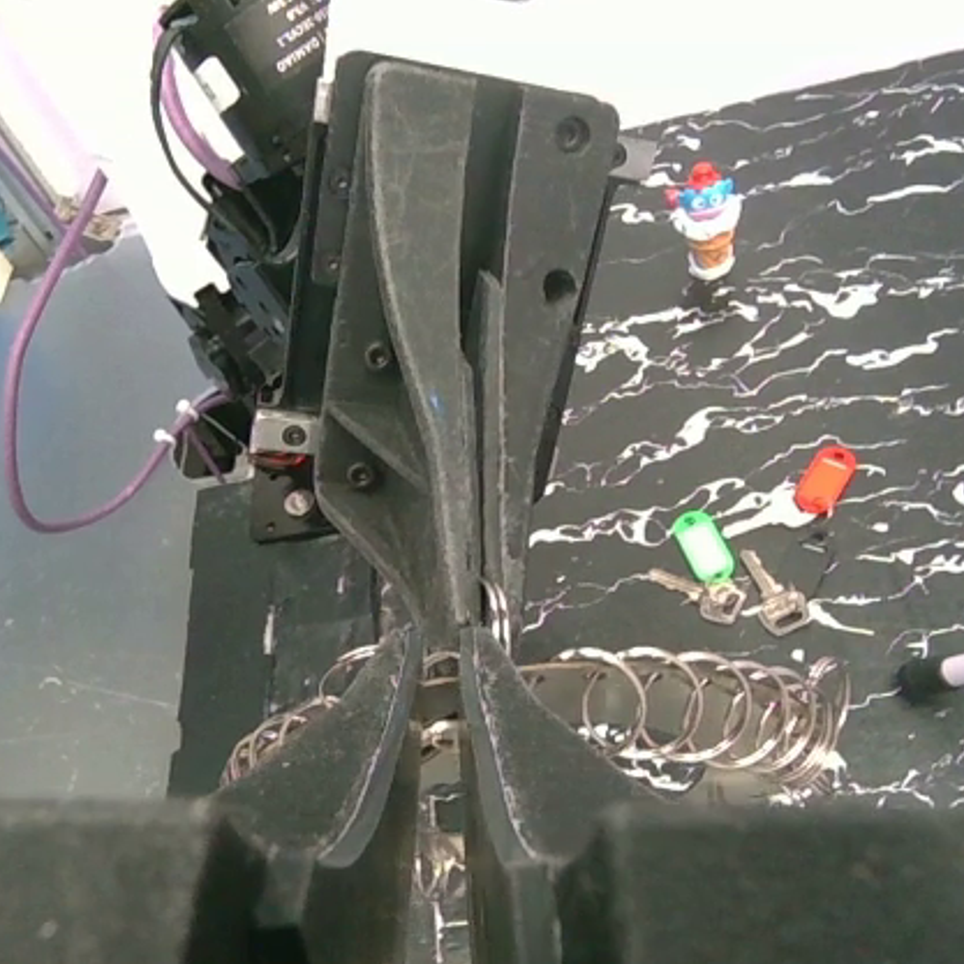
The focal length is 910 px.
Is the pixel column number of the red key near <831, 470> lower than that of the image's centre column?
no

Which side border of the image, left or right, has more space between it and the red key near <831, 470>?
left

